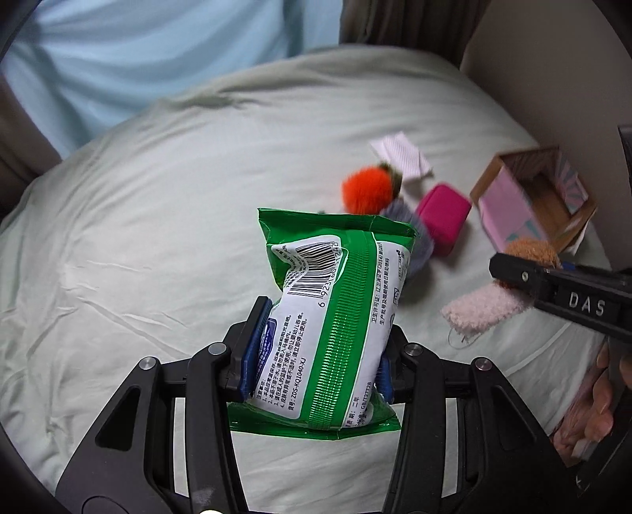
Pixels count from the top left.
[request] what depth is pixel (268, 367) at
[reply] Approx. 8 centimeters
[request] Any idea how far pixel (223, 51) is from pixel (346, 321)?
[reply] Approx. 92 centimeters
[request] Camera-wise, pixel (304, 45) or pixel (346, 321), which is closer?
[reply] Pixel (346, 321)
